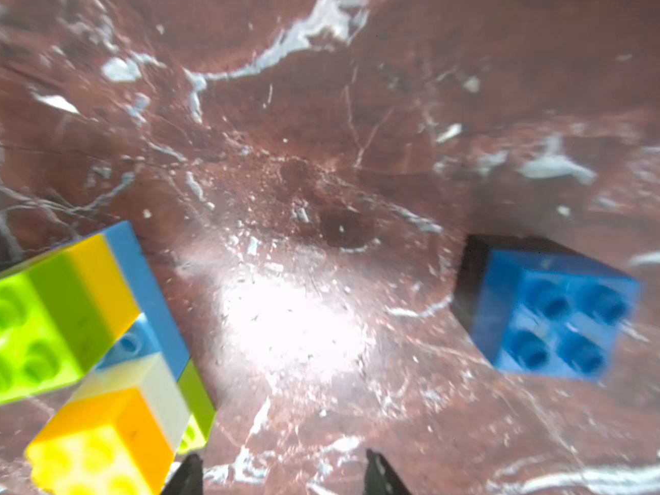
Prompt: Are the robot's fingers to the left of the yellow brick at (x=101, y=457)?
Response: No.

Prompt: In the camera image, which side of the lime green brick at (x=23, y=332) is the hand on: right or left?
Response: right

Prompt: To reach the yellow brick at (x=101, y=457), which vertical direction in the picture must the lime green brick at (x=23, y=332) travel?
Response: down

